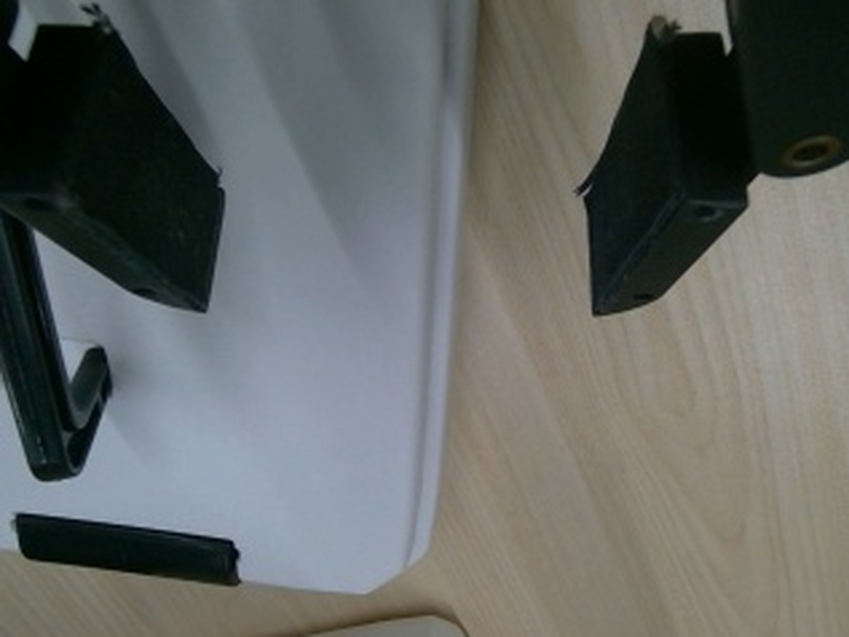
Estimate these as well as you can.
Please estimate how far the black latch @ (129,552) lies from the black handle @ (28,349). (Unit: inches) around 3.7 inches
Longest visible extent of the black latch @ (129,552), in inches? around 2.7 inches
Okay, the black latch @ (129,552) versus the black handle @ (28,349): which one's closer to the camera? the black handle
